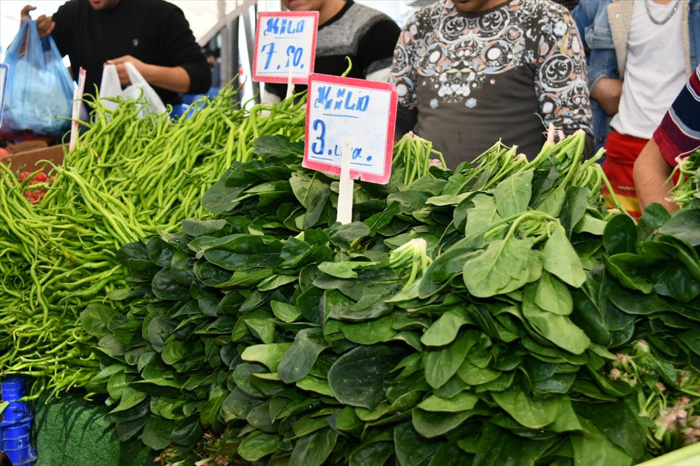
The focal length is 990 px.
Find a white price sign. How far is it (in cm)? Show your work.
Location: (350, 124)
Edge pixels: (332, 77), (372, 182)
Size in pixels = √((372 − 332)² + (182 − 77)²) = 112 px
Real size ≈ 21.4 cm
Distance from the camera = focal length × real size / size in pixels = 990 × 21.4 / 112 = 189.2 cm
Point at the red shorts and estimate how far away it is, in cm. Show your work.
Location: (622, 170)
Edge pixels: (621, 134), (629, 214)
Size in pixels = √((629 − 621)² + (214 − 134)²) = 80 px
Real size ≈ 23.1 cm
Distance from the camera = focal length × real size / size in pixels = 990 × 23.1 / 80 = 285.9 cm
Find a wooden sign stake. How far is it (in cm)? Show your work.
Location: (345, 186)
Edge pixels: (344, 224), (345, 137)
Size in pixels = √((345 − 344)² + (224 − 137)²) = 87 px
Real size ≈ 16.3 cm
Distance from the camera = focal length × real size / size in pixels = 990 × 16.3 / 87 = 185.5 cm
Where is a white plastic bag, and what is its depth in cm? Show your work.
Location: (130, 90)
Edge pixels: (102, 76), (164, 107)
Size in pixels = √((164 − 102)² + (107 − 76)²) = 69 px
Real size ≈ 20.4 cm
Distance from the camera = focal length × real size / size in pixels = 990 × 20.4 / 69 = 292.7 cm
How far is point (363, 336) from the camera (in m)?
1.612
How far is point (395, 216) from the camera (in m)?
1.856
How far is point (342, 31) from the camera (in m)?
3.039
